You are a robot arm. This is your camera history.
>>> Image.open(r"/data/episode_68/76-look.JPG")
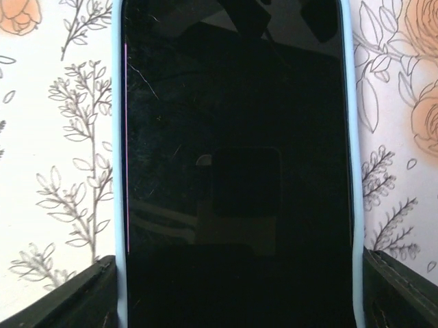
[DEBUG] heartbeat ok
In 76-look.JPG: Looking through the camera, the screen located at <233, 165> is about 9.5 cm away.
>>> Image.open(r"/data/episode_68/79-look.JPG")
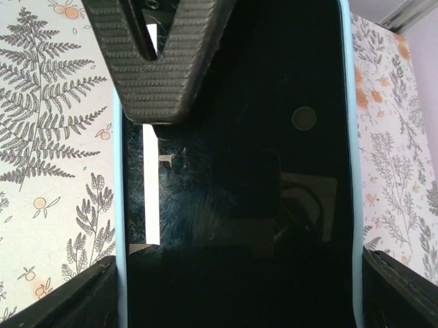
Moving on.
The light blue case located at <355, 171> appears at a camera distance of 8.7 cm.
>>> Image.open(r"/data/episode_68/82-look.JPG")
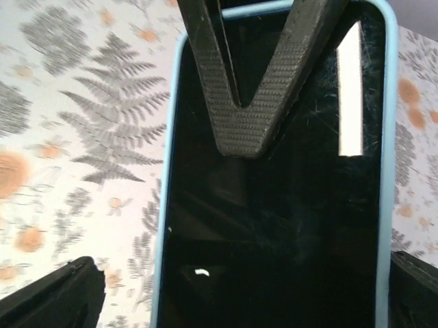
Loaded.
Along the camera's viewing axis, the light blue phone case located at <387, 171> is 7.6 cm out.
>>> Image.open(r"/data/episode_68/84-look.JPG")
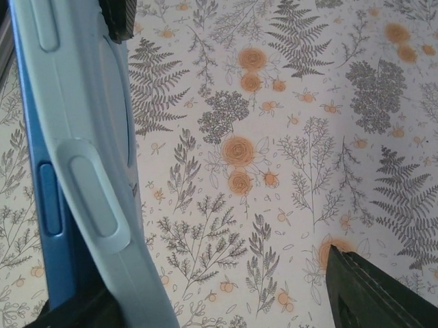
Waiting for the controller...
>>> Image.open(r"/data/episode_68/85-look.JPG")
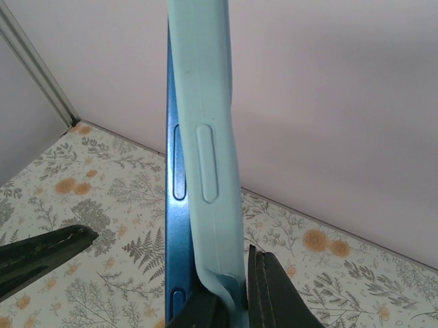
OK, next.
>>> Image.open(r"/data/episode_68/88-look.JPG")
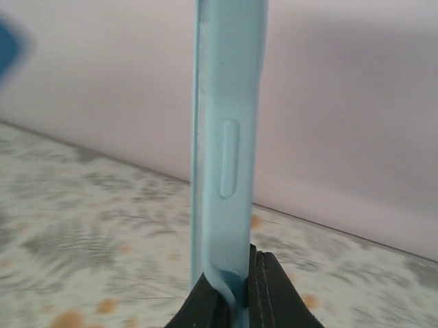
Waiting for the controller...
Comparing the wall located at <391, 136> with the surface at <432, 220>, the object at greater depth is the surface at <432, 220>.
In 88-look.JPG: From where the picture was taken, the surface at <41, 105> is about 55.2 cm away.
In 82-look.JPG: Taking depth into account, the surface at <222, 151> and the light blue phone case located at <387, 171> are 4.8 cm apart.
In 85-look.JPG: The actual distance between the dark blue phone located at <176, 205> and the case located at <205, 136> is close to 1.9 cm.
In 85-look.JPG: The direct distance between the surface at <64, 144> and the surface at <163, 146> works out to 24.4 cm.
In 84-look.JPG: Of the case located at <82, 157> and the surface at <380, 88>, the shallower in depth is the case located at <82, 157>.
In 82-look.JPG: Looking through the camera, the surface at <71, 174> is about 25.7 cm away.
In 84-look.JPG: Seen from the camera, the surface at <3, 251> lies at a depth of 33.2 cm.
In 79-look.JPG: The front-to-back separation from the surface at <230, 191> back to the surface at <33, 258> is 13.0 cm.
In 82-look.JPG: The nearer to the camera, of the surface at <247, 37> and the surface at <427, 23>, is the surface at <247, 37>.
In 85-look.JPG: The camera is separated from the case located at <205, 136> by 6.5 cm.
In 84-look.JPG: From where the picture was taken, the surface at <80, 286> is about 7.2 cm away.
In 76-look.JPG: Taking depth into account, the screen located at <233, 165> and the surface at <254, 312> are 4.7 cm apart.
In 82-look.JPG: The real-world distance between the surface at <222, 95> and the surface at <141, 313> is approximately 21.3 cm.
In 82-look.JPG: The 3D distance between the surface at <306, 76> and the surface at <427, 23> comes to 57.5 cm.
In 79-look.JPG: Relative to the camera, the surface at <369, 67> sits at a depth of 43.7 cm.
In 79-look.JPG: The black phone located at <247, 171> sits 8.8 cm from the camera.
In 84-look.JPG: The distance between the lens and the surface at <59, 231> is 7.1 cm.
